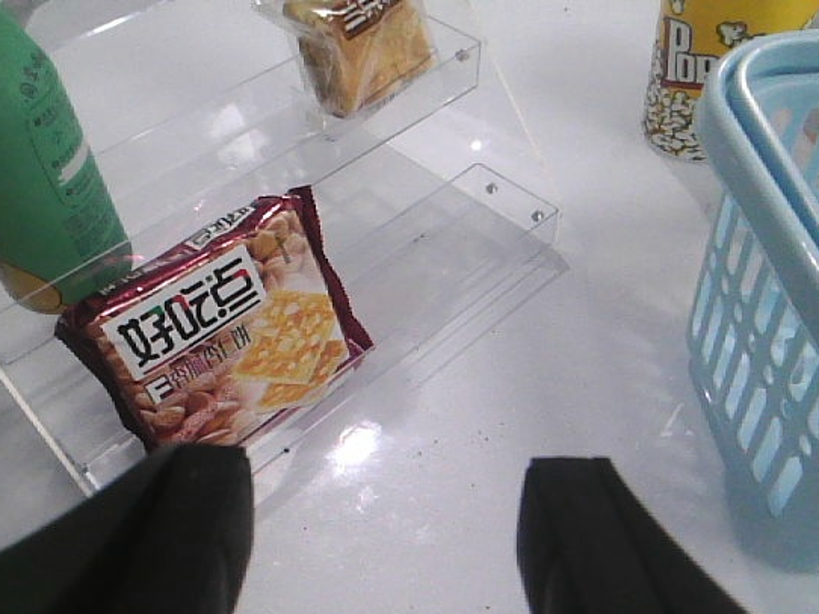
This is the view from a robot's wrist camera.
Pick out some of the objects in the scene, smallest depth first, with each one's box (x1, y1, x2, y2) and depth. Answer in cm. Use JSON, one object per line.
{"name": "packaged bread snack", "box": [56, 188, 372, 449], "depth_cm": 38.9}
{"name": "packaged bread snack", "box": [283, 0, 434, 116], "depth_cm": 42.1}

